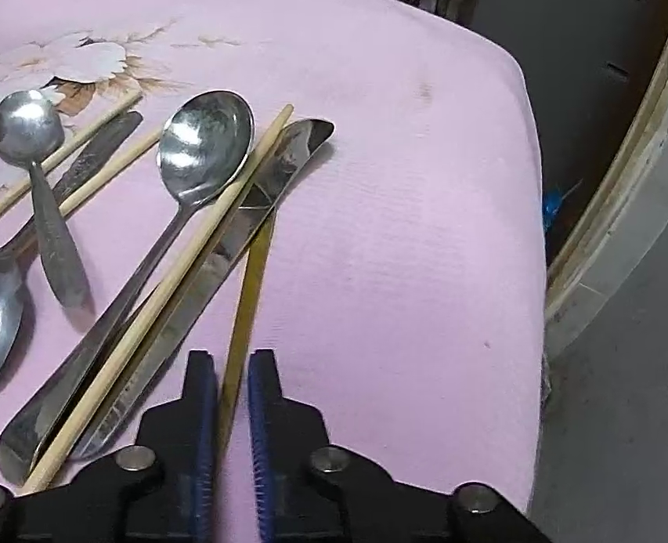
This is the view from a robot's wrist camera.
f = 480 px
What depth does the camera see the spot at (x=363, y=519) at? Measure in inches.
3 in

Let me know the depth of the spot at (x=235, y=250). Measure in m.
0.15 m

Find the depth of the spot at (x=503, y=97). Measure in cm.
30 cm

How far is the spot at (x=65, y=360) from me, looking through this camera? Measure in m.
0.12 m

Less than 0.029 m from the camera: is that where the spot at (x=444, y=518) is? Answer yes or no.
no

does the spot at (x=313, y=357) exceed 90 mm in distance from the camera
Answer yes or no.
yes

